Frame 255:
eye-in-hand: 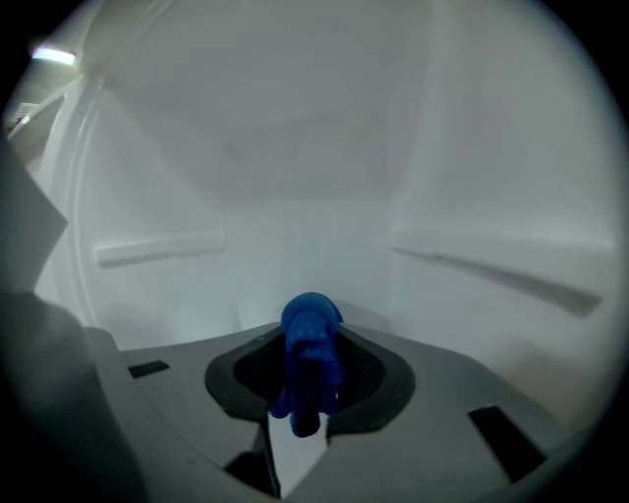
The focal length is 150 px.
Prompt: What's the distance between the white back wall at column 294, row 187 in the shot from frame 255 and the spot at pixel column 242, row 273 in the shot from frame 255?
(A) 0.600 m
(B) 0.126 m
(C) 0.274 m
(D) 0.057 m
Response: (B)

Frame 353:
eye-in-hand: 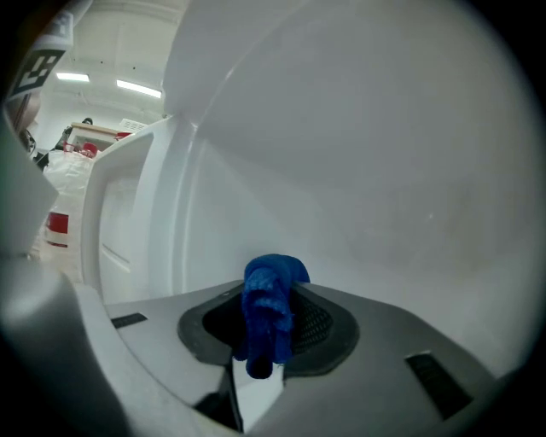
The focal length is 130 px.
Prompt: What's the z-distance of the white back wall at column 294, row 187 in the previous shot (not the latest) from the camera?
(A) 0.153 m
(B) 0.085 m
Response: (A)

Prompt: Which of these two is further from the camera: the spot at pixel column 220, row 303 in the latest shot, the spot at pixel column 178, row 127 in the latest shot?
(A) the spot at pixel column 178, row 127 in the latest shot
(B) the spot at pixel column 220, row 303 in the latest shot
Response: (A)

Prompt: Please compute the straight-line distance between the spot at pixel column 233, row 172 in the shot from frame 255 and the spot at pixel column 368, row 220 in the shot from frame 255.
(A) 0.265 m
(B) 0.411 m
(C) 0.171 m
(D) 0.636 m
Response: (C)

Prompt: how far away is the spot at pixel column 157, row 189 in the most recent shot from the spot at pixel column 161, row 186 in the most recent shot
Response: 0.004 m

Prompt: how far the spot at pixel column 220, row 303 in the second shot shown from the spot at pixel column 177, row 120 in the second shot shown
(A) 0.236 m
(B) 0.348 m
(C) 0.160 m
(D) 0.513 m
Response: (C)

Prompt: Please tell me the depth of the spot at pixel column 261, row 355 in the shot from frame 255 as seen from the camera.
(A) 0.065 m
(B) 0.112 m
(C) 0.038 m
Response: (A)

